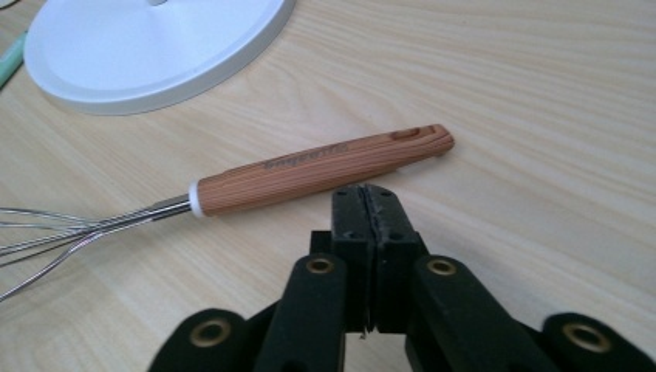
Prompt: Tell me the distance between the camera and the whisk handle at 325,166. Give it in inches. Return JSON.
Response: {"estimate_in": 6.0}

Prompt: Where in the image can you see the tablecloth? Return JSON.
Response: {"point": null}

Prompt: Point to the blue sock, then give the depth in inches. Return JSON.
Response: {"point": null, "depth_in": null}

